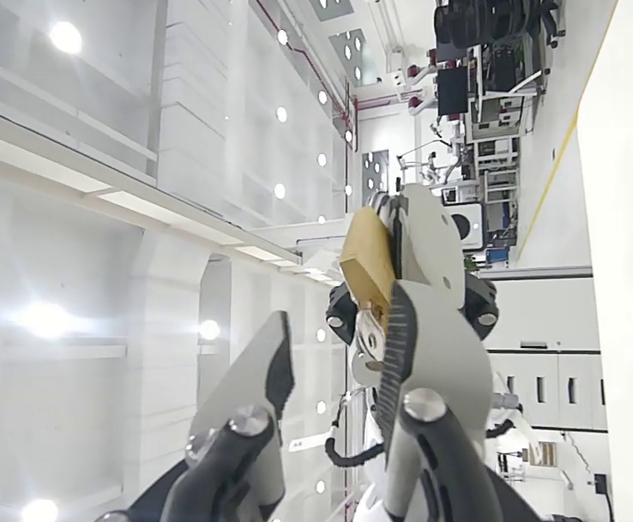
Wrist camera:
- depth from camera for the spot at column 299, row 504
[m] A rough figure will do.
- 5.44 m, roughly.
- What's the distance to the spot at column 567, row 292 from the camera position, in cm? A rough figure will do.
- That's 186 cm.
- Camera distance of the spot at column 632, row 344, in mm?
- Roughly 365 mm.
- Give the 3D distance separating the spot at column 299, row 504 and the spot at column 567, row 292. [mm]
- 5046 mm or so.
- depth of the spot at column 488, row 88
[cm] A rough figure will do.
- The spot at column 488, row 88 sits about 463 cm away.
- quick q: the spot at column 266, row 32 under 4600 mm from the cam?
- No.
